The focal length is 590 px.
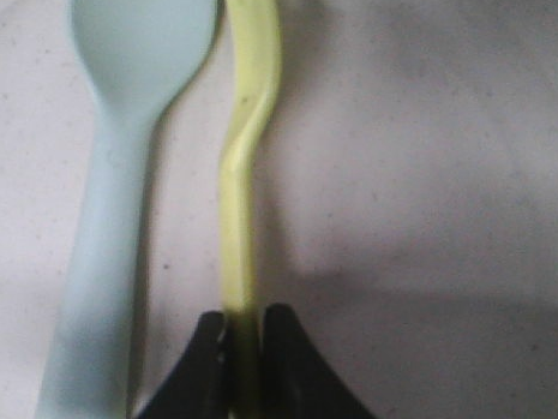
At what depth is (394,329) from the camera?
13.2 centimetres

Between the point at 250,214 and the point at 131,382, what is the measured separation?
0.153ft

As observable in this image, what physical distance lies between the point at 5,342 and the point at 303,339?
0.252 feet

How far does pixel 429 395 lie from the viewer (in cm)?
13.2

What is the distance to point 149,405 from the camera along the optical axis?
80mm

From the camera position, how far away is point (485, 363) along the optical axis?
131 millimetres

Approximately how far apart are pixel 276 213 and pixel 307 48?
37 mm

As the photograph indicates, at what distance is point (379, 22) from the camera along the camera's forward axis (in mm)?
129

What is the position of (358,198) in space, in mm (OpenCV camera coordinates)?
(17, -2, 132)

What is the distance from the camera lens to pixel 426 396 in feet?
0.433

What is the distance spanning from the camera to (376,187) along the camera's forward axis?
13.1 centimetres

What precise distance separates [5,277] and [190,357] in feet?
0.215

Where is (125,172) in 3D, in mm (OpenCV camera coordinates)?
(-34, -8, 127)

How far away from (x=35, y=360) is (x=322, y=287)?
0.224 ft

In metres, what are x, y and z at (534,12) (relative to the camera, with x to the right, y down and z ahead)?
(0.053, -0.041, 0.126)

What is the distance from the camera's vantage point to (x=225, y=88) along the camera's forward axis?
0.420 feet

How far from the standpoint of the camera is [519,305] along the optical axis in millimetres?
130

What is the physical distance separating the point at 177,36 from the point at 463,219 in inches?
2.87
